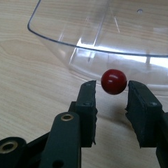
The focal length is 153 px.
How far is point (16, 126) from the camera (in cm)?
13.6
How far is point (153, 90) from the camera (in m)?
0.13
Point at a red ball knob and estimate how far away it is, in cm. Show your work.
Location: (113, 81)
Endpoints: (101, 82), (127, 82)
Size in pixels = 127 − 101 = 26 px
Real size ≈ 1.5 cm
Distance from the camera = focal length × real size / size in pixels = 153 × 1.5 / 26 = 8.8 cm
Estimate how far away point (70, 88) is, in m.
0.14
